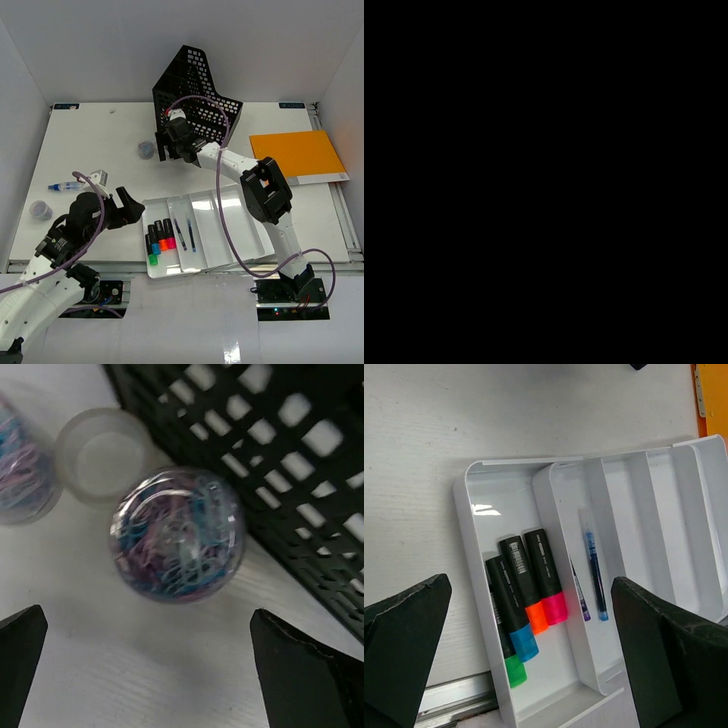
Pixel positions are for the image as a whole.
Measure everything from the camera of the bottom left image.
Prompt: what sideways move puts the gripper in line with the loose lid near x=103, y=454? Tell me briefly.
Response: About 2.7 cm to the left, I think.

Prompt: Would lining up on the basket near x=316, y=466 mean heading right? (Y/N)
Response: Y

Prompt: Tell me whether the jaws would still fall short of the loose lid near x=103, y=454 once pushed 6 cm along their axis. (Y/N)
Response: Y

